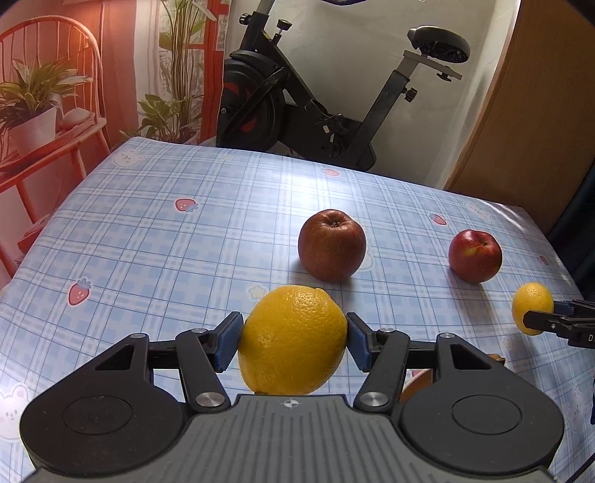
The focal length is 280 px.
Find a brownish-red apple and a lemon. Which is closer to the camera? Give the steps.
Brownish-red apple: pixel (332, 250), depth ~ 24.1 cm
Lemon: pixel (293, 340), depth ~ 10.5 cm
Depths: 10.5 < 24.1
Closer to the camera: lemon
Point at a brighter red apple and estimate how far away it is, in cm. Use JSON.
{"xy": [475, 256], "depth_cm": 26.7}
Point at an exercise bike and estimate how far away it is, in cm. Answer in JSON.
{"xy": [298, 112], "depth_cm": 101.0}
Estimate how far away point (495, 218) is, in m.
0.446
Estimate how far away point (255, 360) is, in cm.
10.9
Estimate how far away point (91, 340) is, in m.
0.186
